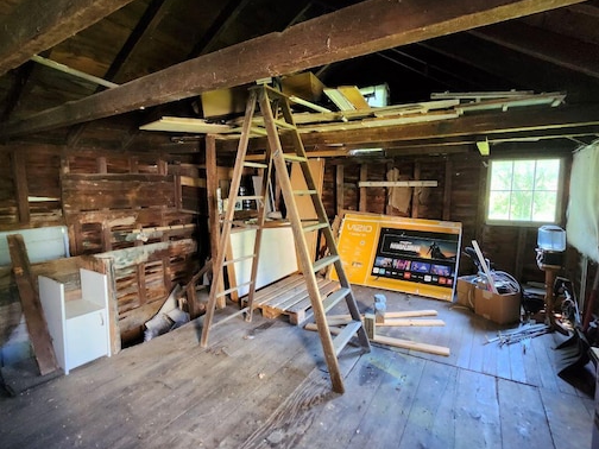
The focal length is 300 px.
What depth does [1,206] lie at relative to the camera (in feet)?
8.99

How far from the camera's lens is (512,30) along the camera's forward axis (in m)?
1.37

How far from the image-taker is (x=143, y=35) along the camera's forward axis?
86.3 inches

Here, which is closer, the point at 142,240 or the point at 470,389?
the point at 470,389

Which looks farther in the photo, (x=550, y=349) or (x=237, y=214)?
(x=237, y=214)

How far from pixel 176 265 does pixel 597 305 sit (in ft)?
15.6

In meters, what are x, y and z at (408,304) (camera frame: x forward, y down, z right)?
(3.57, 0.94, 1.31)

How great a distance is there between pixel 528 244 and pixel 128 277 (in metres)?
5.01

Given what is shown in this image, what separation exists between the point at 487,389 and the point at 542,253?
1590 millimetres

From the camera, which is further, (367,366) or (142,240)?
(142,240)

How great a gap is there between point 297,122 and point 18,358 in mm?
3263

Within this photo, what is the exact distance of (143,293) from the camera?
3.92 m

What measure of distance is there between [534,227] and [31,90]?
17.6 ft

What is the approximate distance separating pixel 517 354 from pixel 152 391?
281 cm

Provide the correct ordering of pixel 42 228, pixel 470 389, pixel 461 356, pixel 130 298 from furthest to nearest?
1. pixel 130 298
2. pixel 42 228
3. pixel 461 356
4. pixel 470 389

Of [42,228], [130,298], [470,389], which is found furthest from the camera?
[130,298]

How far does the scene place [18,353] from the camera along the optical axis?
2.89 meters

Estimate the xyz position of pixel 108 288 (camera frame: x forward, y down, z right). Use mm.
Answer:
(2534, 499, -1523)

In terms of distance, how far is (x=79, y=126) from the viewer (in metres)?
2.92

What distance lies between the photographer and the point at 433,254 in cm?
399

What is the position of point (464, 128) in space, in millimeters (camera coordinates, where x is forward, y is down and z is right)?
(2141, -723, 1242)

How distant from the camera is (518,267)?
378 centimetres

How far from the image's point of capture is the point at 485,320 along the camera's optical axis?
10.2 feet
